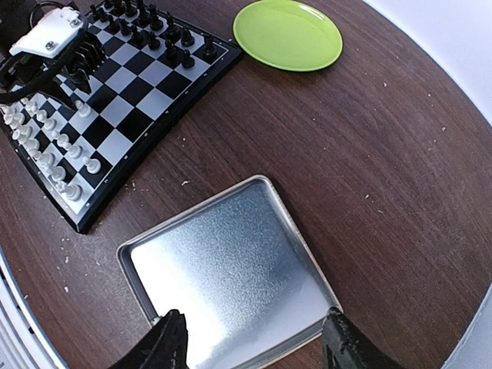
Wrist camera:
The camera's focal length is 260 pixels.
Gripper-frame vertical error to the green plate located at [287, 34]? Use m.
Up: 0.146m
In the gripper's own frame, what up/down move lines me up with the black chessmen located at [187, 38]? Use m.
Up: 0.138m
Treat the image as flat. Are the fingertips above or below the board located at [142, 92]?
Below
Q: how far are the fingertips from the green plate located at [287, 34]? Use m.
0.350m
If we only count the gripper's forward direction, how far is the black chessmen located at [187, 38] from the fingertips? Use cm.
27.2cm
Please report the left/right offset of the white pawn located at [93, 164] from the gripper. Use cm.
Left: 16.2cm
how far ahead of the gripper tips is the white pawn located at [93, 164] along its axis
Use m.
0.159m
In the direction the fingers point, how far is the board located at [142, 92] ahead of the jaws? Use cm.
22.4cm
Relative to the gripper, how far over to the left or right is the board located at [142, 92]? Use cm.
Left: 12.4cm
